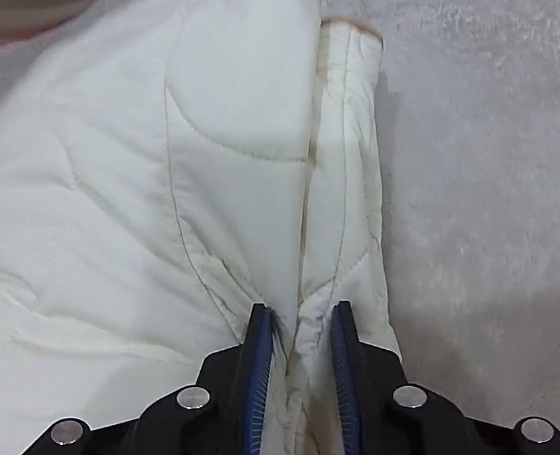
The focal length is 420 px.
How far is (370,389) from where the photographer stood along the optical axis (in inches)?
3.19

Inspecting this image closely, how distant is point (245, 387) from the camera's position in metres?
0.083

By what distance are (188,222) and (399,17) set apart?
232 mm

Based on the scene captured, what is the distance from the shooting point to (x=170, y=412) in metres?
0.073

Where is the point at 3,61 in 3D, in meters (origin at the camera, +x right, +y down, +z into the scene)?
(-0.497, -0.286, 0.574)

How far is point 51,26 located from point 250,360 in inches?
28.83

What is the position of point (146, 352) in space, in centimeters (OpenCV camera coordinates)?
(-4.1, 3.8, 11.8)

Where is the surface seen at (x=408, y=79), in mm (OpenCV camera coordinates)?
(76, -88, 229)

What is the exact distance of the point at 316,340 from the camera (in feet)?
0.381

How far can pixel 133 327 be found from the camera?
0.394 ft

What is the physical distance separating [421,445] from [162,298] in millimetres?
86

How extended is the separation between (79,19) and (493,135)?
643mm

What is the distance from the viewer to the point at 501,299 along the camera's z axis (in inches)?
5.54

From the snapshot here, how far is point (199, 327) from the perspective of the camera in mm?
118

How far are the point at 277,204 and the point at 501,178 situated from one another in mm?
112

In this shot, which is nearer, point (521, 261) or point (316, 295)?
point (316, 295)

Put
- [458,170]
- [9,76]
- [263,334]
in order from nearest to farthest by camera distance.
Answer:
[263,334] < [458,170] < [9,76]

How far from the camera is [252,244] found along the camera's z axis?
122 millimetres

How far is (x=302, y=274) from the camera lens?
0.402 ft

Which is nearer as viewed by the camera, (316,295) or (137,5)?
(316,295)

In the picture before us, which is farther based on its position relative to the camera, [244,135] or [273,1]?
[273,1]

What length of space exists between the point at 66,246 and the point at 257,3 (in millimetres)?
118

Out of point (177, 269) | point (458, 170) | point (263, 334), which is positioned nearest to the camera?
point (263, 334)
